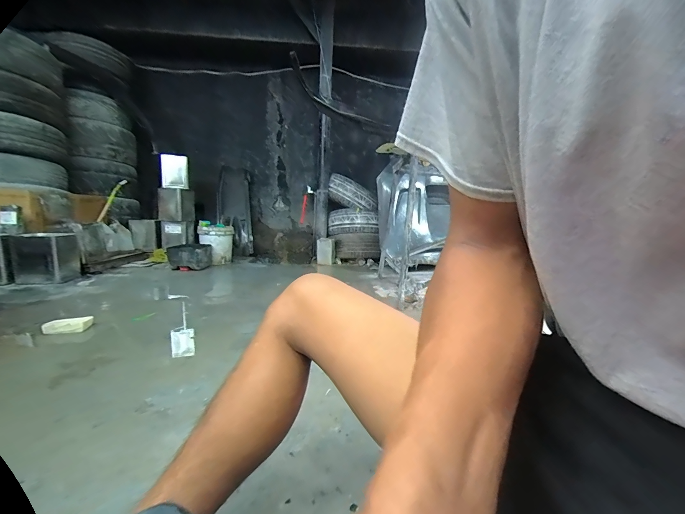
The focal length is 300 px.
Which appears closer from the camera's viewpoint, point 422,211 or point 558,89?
point 558,89

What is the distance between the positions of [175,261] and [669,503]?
2.494 m

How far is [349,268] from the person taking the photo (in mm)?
2683

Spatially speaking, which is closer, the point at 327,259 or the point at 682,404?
the point at 682,404

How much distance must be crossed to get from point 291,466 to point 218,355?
544mm

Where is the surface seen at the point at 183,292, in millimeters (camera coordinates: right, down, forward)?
(-1086, 245, 2032)

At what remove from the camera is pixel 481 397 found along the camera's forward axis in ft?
0.578

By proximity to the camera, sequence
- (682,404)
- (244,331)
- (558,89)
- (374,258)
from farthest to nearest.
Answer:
1. (374,258)
2. (244,331)
3. (682,404)
4. (558,89)

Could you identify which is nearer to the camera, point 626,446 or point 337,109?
point 626,446

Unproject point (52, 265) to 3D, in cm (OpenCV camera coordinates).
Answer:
(-174.0, 5.1, 178.2)

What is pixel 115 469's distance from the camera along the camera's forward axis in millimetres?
556

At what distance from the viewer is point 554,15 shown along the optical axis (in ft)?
0.462

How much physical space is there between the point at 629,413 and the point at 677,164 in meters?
0.185

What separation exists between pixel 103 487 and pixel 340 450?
1.400ft

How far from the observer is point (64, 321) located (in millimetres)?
1114

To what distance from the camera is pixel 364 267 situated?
266.2 centimetres

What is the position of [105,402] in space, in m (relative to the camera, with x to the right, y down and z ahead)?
(-0.585, 0.358, 0.733)

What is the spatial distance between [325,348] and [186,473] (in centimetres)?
22.1

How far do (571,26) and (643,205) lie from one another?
9.0 centimetres

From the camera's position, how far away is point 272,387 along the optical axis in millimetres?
409

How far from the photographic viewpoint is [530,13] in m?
0.152

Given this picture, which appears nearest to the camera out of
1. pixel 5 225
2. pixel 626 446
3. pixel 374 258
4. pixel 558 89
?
pixel 558 89

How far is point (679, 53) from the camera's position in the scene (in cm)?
10.7
